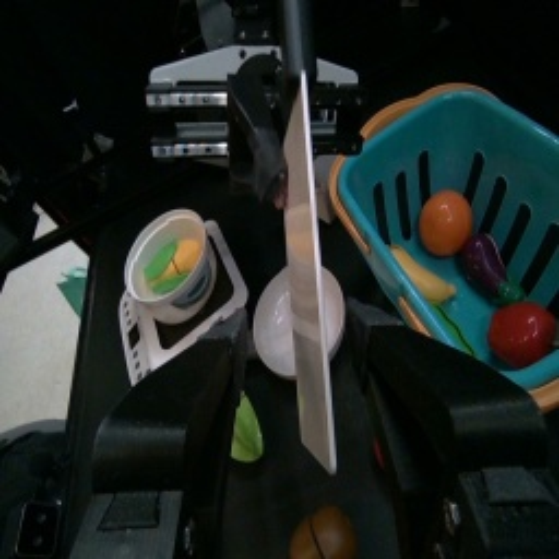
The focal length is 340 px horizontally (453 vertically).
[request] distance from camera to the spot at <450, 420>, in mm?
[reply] Depth: 72mm.
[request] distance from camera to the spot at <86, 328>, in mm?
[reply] Depth: 567mm.
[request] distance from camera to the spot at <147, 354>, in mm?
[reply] Depth: 460mm.
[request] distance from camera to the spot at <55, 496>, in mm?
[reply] Depth: 425mm.
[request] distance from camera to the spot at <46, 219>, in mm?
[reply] Depth: 839mm.
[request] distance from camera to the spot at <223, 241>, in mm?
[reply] Depth: 517mm.
